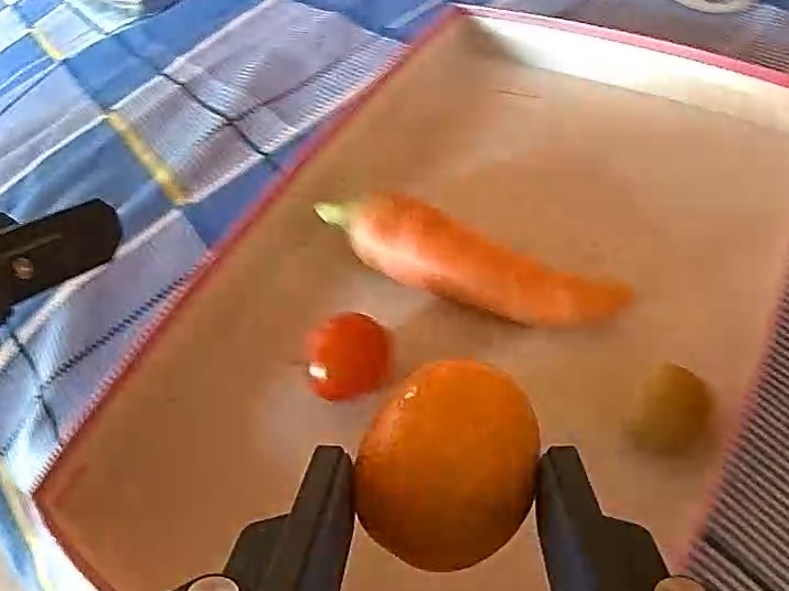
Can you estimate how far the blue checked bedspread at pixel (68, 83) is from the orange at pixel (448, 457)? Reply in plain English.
Estimated: 50.9 centimeters.
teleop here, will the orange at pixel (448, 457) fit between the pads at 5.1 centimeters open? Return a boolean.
True
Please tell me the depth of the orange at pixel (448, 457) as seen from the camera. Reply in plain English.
It's 11.0 centimeters away.
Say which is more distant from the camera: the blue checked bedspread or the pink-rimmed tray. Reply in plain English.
Probably the blue checked bedspread.
